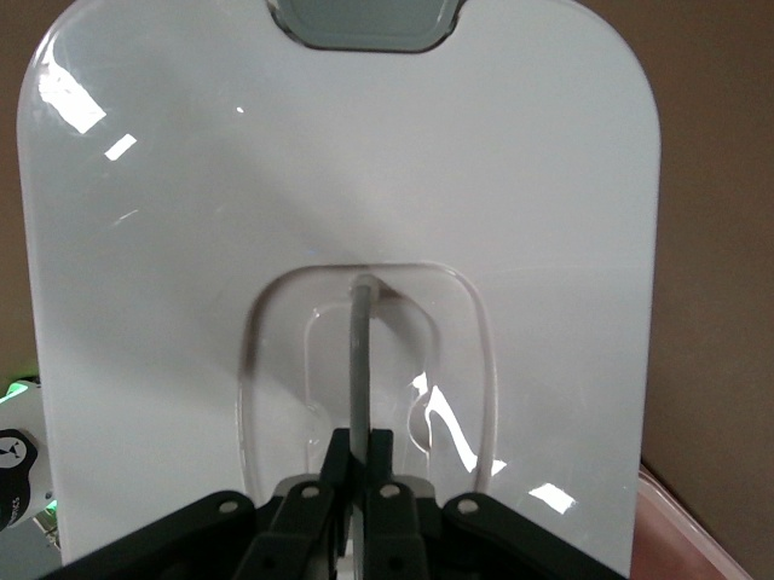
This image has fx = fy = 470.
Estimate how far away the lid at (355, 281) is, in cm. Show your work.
Real size ≈ 23.8 cm
Endpoints: (30, 274), (652, 288)
Apparent size = sqrt((652 - 30)^2 + (288 - 274)^2) = 622 px
Distance from the camera = focal length * real size / apparent size = 470 * 23.8 / 622 = 18.0 cm
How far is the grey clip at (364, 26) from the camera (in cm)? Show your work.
Real size ≈ 6.4 cm
Endpoints: (279, 26), (454, 26)
Apparent size = 454 - 279 = 175 px
Distance from the camera = focal length * real size / apparent size = 470 * 6.4 / 175 = 17.2 cm
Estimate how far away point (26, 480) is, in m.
0.527
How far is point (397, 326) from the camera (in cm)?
19.8
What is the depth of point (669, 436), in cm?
47.7
